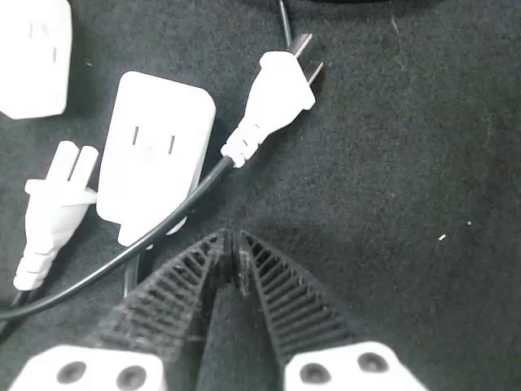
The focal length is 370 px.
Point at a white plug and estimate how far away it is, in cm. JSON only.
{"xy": [161, 122], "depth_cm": 11.9}
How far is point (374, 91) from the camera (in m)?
0.140
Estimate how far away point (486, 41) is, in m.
0.142
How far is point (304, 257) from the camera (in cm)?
13.4
